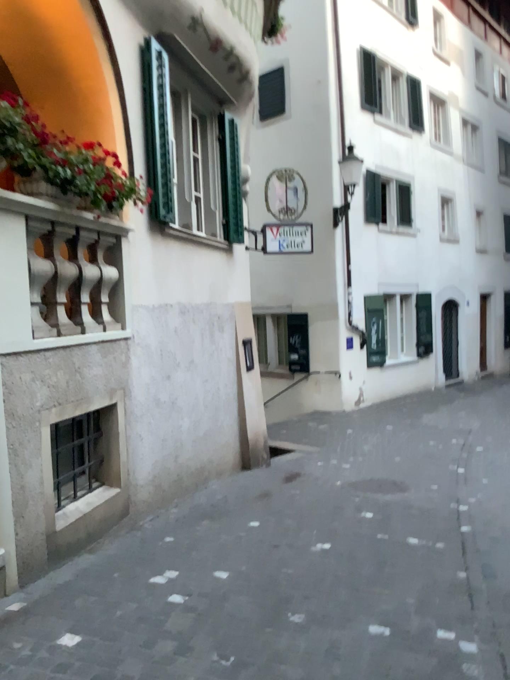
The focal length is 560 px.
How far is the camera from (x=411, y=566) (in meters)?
3.84

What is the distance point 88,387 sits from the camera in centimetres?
404

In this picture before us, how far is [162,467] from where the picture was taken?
4977 mm

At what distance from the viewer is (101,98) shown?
14.9ft

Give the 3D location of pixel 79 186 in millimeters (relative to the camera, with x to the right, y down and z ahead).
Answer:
(-1138, -957, 3664)

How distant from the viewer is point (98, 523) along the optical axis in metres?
4.12

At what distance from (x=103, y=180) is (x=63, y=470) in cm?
203

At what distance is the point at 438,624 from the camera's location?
2986 mm

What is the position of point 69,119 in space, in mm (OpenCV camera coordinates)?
(-1490, -1717, 4523)

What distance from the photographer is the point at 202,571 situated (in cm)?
360

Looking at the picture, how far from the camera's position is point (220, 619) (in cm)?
295

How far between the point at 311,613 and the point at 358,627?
0.27 meters

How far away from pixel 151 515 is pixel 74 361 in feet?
5.42

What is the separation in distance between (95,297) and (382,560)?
2.82 meters

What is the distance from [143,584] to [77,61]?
3787 mm

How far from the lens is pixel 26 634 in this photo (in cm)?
269

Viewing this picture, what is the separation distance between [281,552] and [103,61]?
13.1ft

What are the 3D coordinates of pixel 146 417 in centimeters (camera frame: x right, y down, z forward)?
(-93, 73, 484)
